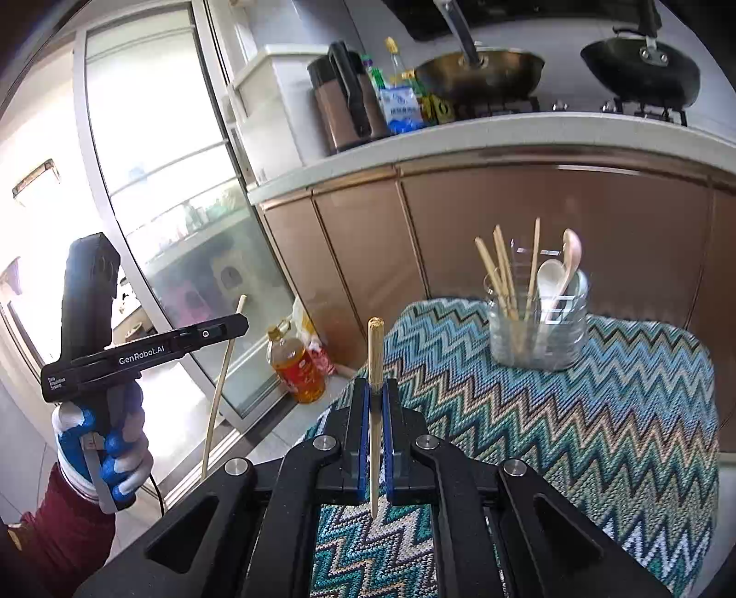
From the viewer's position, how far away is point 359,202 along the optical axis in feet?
1.890

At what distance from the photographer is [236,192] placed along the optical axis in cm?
94.3

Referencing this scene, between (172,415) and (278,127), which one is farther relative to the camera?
(172,415)

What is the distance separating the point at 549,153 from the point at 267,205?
0.755 m

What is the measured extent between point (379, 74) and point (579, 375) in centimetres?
79.9

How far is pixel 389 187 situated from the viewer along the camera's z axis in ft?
1.674

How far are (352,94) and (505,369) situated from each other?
22.63 inches

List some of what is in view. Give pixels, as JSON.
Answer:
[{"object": "clear glass jar", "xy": [538, 336]}]

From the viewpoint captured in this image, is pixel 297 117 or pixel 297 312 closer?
pixel 297 117

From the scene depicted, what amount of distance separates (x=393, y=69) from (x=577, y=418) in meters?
0.928

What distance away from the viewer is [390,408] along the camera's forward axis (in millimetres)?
100

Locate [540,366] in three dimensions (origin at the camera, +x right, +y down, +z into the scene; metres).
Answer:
(0.236, 0.076, 0.351)

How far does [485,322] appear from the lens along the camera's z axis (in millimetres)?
481

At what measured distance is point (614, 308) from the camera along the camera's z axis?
362 millimetres

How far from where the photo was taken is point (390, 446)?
0.267 feet

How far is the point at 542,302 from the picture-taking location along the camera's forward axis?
32.9 centimetres

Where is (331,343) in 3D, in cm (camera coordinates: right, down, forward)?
(-16.2, 11.3, 105.4)

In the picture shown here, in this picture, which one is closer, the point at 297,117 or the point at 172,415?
the point at 297,117
